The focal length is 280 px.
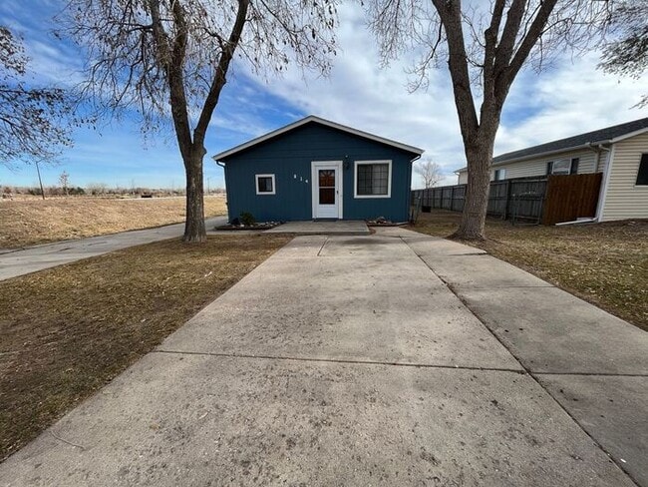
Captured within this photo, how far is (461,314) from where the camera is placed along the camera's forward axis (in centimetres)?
306

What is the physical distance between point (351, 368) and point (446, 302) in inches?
69.3

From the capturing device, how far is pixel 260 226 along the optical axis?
35.6 ft

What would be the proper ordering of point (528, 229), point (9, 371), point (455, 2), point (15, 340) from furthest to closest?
1. point (528, 229)
2. point (455, 2)
3. point (15, 340)
4. point (9, 371)

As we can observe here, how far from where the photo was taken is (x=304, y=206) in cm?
1178

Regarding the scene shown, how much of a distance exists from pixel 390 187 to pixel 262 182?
5.22m

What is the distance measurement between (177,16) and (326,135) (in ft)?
19.8

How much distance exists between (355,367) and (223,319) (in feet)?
5.24

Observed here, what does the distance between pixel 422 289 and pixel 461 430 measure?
7.77ft

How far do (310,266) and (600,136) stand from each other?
1522cm

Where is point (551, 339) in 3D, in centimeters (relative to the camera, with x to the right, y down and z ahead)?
(202, 85, 252)

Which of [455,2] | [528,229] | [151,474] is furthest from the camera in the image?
[528,229]

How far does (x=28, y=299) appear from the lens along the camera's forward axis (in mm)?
3955

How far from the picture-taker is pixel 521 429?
1.58 meters

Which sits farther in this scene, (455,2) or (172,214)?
(172,214)

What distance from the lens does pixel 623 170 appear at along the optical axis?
1070 cm

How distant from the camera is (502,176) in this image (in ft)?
63.0

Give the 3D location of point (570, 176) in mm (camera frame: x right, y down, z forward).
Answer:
(9225, -2516, 10641)

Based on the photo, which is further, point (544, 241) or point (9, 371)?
point (544, 241)

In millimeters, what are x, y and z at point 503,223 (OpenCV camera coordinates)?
(7726, -877, 12219)

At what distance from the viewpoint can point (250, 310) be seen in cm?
329

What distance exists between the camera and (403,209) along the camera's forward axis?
11281mm

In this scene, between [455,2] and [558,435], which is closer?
[558,435]
